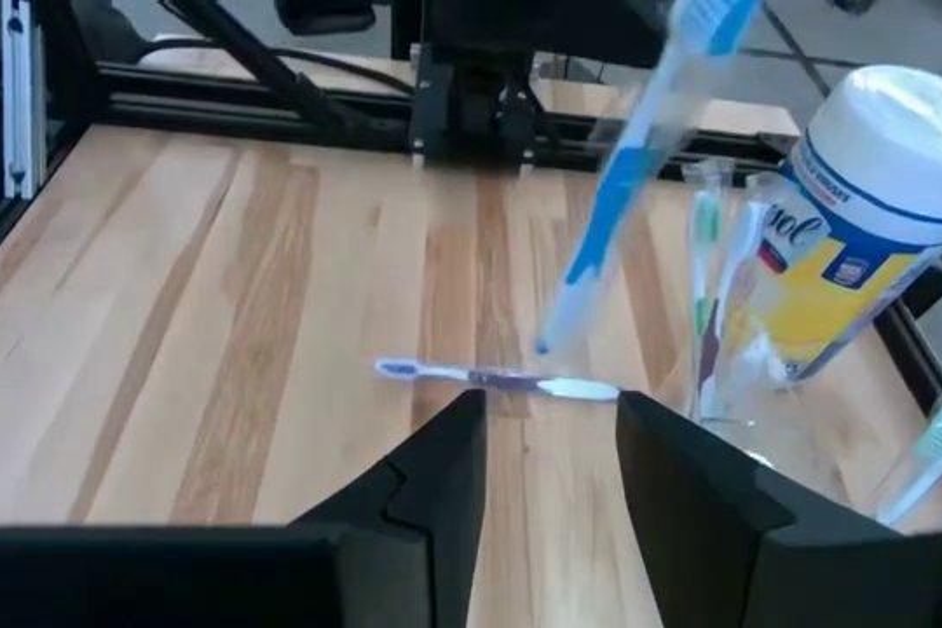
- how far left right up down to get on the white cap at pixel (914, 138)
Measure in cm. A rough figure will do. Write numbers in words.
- right by twenty-one centimetres, then up by four centimetres
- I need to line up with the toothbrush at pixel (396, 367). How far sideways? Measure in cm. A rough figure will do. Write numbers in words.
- left by eight centimetres
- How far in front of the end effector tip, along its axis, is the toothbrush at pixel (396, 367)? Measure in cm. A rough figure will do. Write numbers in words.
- twenty-seven centimetres
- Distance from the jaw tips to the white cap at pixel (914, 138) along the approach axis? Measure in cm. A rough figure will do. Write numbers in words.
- twenty-one centimetres
